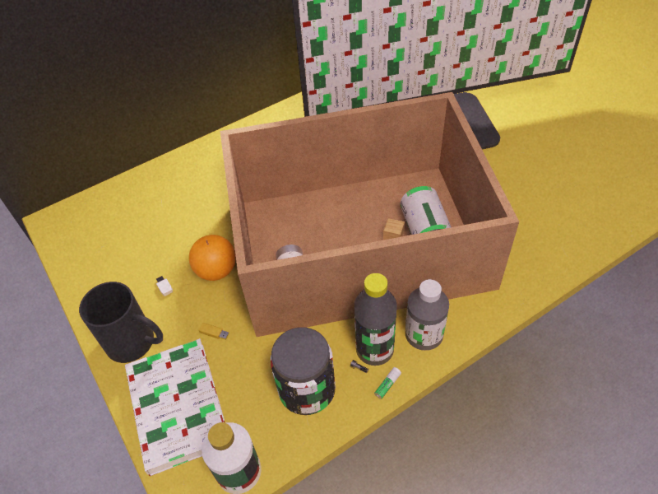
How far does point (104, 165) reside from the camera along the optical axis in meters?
1.172

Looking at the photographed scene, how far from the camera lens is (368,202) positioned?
3.683ft

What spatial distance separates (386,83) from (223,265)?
45.1 cm

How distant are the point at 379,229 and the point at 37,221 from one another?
2.093ft

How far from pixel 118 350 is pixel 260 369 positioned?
21.3 cm

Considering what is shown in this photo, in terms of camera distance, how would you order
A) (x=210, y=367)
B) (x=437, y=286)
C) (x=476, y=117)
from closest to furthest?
(x=437, y=286) → (x=210, y=367) → (x=476, y=117)

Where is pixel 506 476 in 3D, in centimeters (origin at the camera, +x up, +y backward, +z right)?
(-61.3, -163.3, 47.5)

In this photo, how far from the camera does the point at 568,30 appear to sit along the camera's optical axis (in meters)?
1.120

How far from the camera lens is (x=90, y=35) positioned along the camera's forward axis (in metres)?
0.995

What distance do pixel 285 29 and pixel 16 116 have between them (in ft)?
1.705

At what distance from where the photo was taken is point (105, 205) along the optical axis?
3.793 ft

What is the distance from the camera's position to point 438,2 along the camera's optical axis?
39.99 inches

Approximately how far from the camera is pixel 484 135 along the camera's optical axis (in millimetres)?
1207

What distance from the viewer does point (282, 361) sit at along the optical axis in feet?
2.638

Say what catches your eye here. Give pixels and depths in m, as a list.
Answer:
- block (393, 229): 1.041 m
- book (173, 405): 0.875 m

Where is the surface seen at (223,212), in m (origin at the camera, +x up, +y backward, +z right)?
(0.063, -1.129, -0.196)

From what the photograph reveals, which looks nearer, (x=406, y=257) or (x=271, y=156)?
(x=406, y=257)

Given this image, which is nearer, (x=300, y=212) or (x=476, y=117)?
(x=300, y=212)
